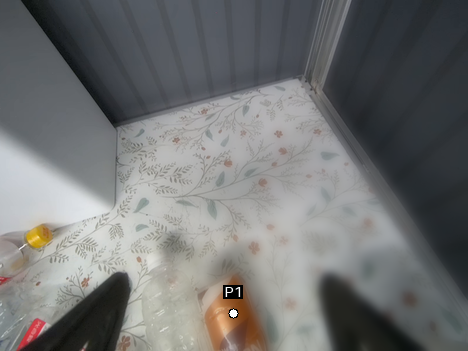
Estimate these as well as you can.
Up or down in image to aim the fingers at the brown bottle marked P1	down
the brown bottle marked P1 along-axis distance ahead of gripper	63mm
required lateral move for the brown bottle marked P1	right
